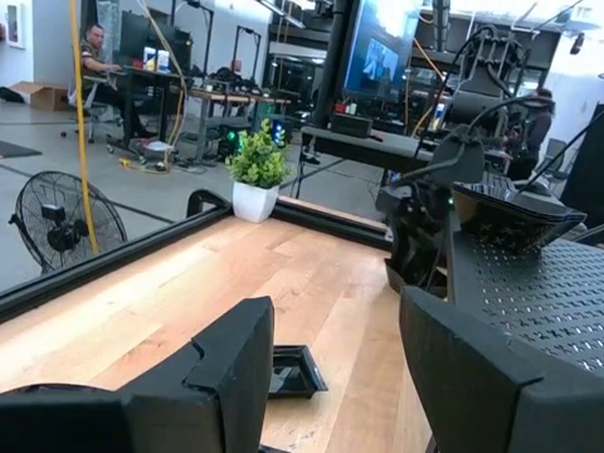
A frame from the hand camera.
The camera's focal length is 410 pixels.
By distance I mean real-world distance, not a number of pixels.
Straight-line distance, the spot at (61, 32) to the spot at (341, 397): 6.867 m.
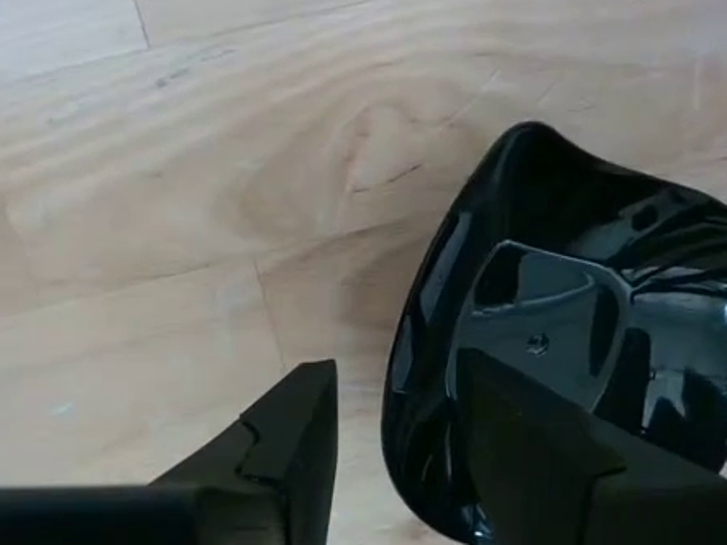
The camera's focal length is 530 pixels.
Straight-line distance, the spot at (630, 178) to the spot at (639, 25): 0.038 m.
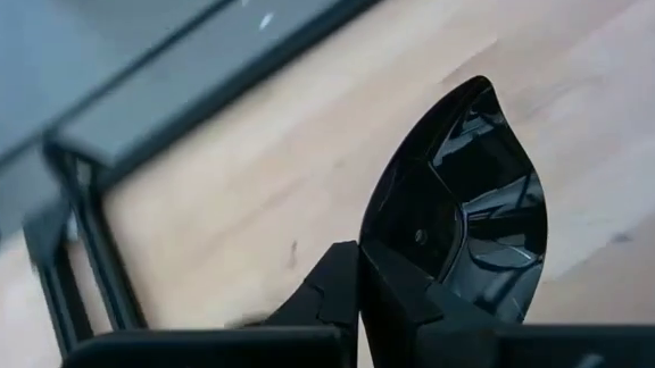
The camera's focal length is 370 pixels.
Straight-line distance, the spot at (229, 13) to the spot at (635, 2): 1.640 m.
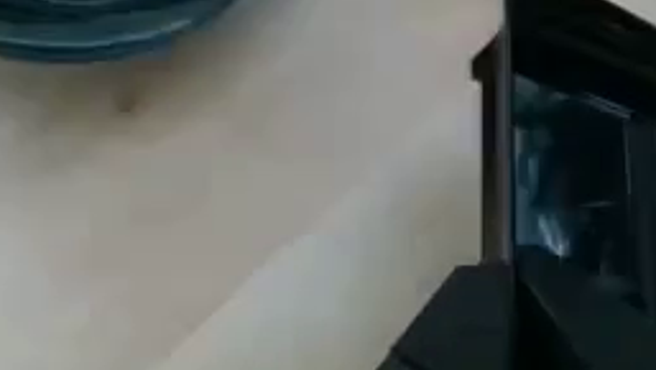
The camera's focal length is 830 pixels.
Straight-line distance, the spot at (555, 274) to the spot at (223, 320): 0.073 m.
